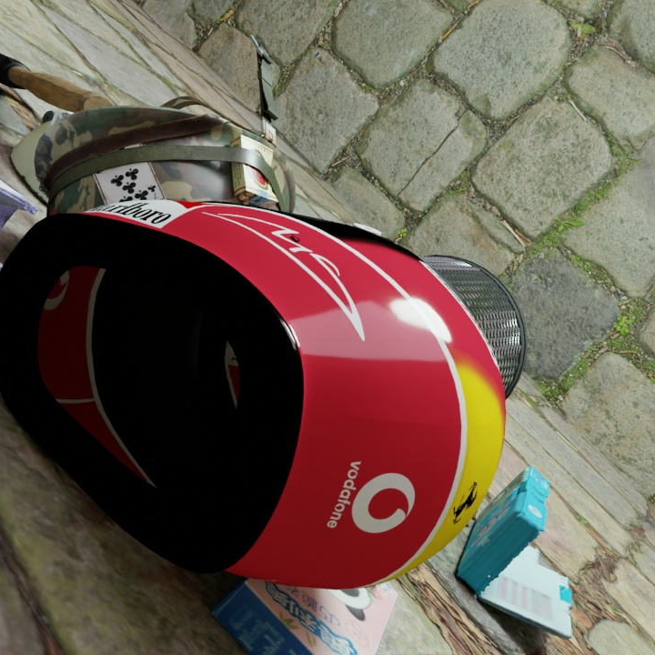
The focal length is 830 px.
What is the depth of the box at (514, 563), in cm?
86.2
